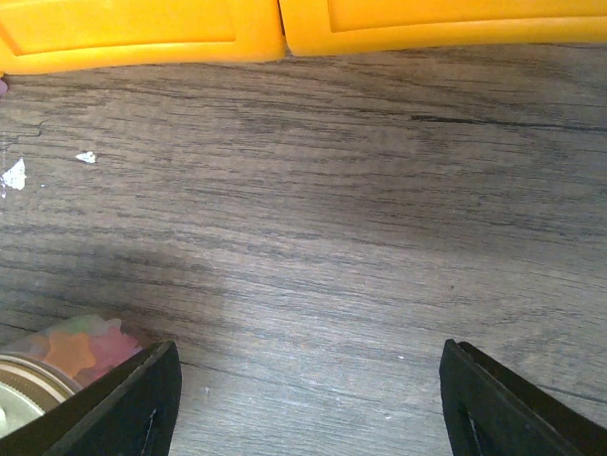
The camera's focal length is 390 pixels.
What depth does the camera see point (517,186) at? 15.3 cm.
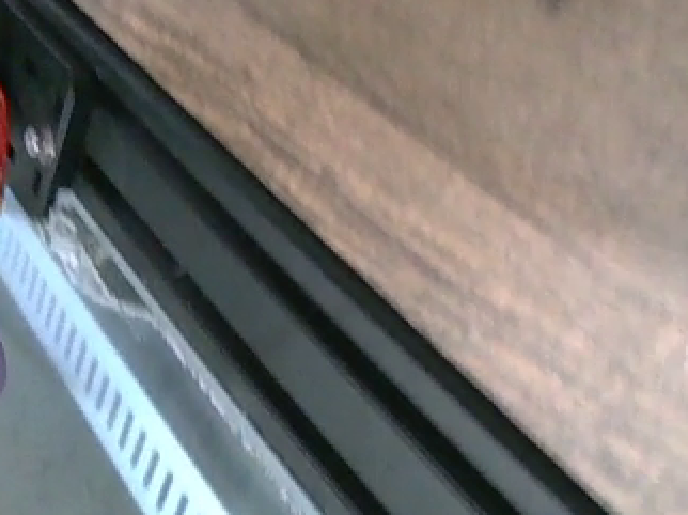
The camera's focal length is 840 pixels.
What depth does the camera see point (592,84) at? 17.8 cm.
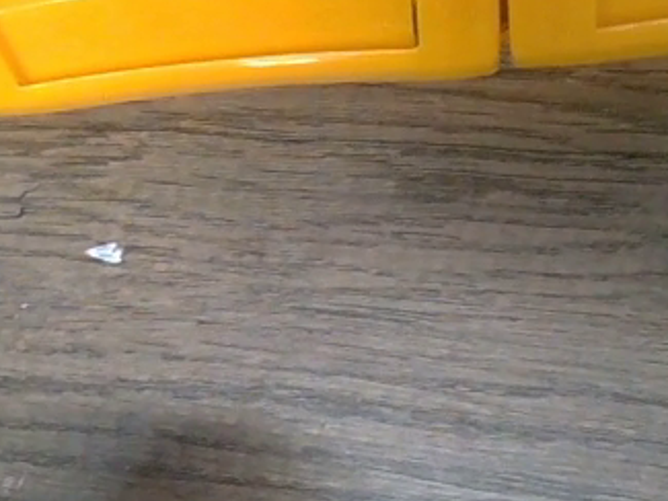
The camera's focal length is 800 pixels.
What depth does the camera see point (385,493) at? 19.1 cm.
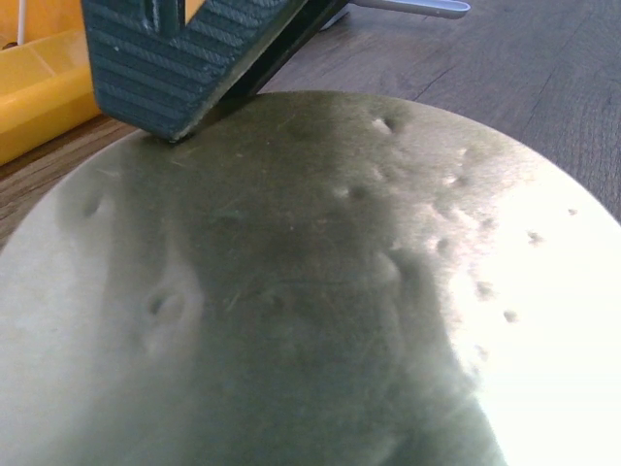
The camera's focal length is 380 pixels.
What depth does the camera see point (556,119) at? 20.5 cm.
